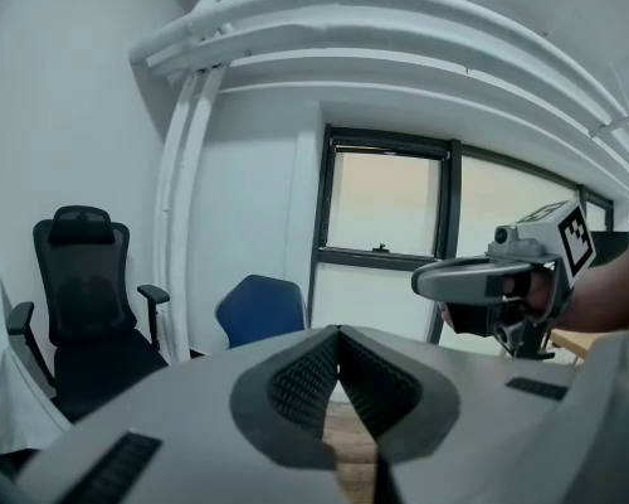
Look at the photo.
How far back from the lens is pixel 396,143? roughly 107.8 cm
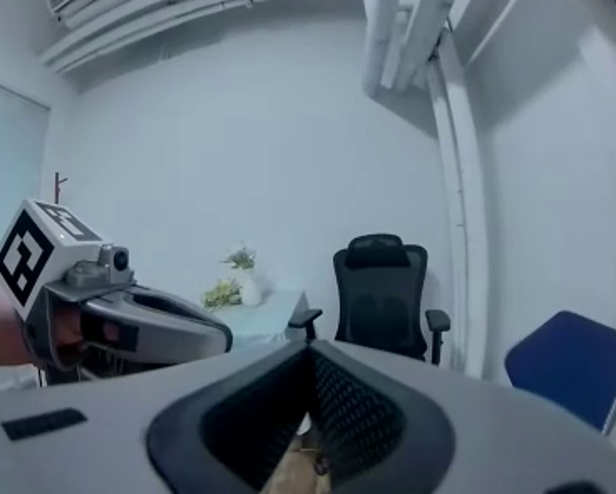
How far back from the lens is pixel 84,183? roughly 183.7 cm
